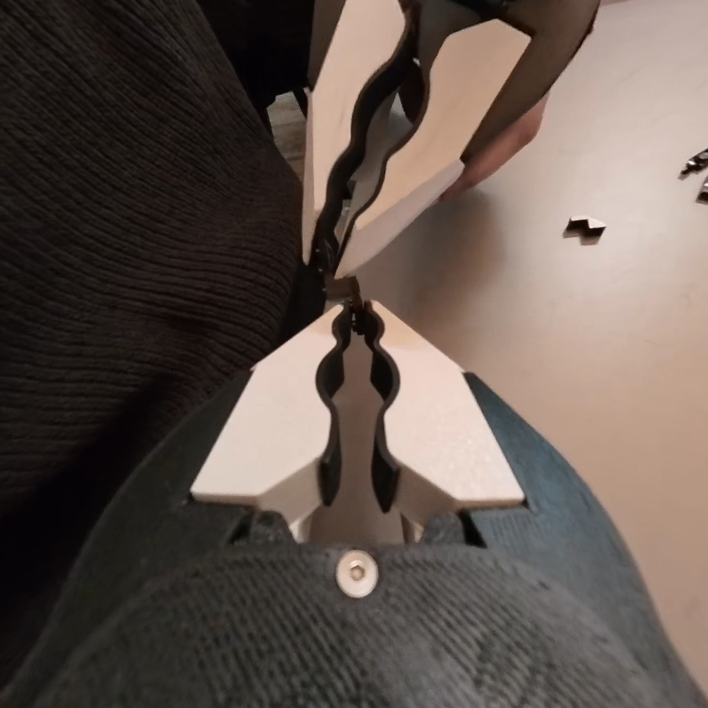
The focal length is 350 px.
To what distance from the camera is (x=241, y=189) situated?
8.21 inches

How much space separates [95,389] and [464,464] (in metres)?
0.160

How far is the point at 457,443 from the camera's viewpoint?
0.075m

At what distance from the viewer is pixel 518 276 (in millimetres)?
192

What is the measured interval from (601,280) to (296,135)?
5.149ft

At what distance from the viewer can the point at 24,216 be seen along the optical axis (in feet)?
0.435

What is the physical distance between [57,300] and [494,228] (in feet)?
0.744

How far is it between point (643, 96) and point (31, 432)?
1.216ft

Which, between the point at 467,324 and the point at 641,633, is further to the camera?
the point at 467,324

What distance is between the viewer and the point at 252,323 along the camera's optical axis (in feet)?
0.599

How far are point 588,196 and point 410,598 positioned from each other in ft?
0.763

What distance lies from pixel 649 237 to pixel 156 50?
27.1 centimetres

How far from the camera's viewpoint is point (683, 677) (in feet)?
0.149

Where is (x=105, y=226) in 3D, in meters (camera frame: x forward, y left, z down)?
(0.162, 0.117, -0.061)

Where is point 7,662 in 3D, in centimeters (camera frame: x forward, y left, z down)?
(16.1, 15.0, 13.3)

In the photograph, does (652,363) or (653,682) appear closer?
(653,682)

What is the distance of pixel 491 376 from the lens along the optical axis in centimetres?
17.8

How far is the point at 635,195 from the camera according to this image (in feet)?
0.610

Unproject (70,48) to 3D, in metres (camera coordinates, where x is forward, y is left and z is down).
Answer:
(0.143, 0.122, -0.132)

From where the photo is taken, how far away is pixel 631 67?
0.706 ft

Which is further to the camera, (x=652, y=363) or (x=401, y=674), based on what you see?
(x=652, y=363)
